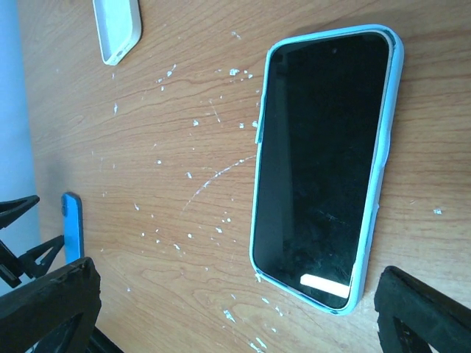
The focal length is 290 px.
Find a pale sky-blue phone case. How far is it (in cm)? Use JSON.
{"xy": [385, 140], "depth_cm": 13.3}
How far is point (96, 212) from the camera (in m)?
0.409
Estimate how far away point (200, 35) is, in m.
0.231
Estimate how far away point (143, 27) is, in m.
0.287
